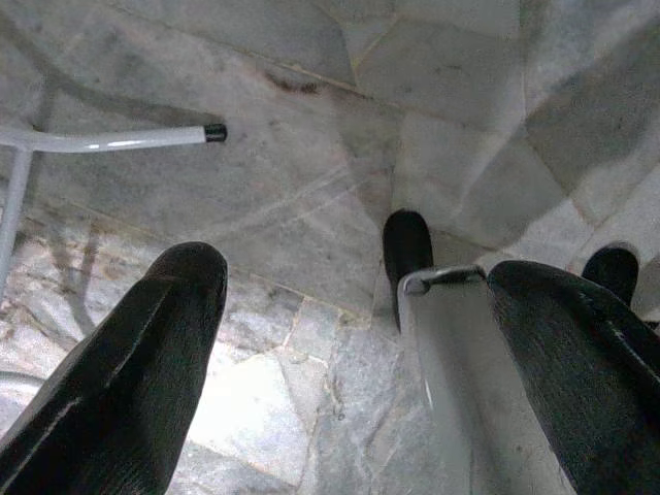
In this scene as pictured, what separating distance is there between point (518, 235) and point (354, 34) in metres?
0.366

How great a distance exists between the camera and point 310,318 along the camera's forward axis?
2.067ft

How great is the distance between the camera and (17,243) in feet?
2.162

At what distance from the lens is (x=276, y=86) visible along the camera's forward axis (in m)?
0.594

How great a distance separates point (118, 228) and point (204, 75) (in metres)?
0.267

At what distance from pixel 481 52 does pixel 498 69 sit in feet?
0.111

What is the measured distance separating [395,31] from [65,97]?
497mm

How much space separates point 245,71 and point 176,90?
0.107 meters

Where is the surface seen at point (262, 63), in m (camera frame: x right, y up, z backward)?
(-0.100, 0.261, -0.592)

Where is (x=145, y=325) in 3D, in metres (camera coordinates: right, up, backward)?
(-0.029, -0.012, -0.064)

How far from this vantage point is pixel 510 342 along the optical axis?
0.094m

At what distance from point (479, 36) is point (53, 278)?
738mm

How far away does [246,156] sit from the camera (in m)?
0.611

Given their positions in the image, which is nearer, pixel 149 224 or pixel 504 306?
pixel 504 306

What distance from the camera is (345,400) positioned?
25.06 inches

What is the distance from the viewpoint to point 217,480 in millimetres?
666

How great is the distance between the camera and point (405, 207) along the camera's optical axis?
60.0 centimetres

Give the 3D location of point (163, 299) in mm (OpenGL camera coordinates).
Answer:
(-29, -9, -70)

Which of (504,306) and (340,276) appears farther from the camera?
(340,276)

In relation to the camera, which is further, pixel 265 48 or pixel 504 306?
pixel 265 48

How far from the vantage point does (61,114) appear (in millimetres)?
626
